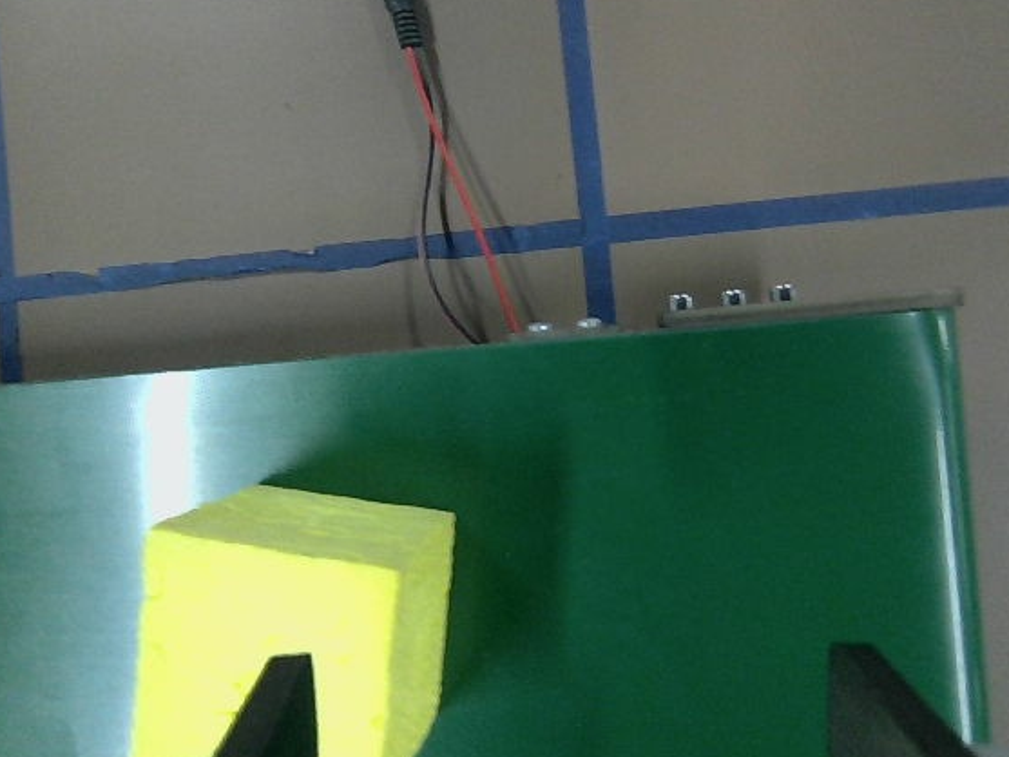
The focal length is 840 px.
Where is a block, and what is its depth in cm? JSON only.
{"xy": [292, 636], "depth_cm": 19.2}
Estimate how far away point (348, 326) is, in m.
0.32
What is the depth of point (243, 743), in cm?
11.6
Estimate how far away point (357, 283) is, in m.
0.32
